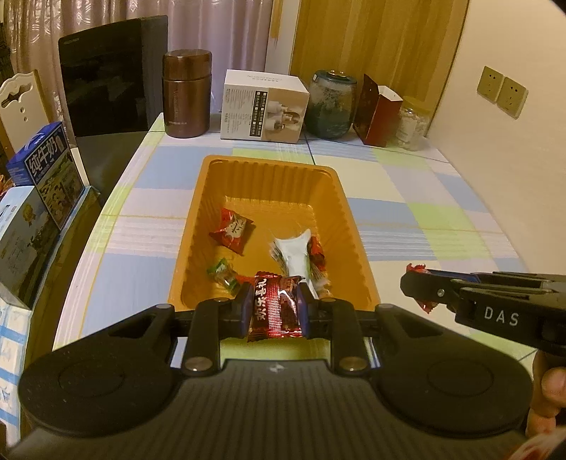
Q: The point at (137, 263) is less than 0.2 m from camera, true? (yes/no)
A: No.
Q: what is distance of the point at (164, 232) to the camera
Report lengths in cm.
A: 35.9 cm.
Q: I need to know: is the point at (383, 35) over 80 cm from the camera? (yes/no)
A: No.
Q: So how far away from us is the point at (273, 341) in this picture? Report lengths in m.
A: 0.271 m.
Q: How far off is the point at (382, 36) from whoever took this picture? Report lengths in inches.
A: 21.1 in.
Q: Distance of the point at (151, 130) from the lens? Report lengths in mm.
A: 564 mm.
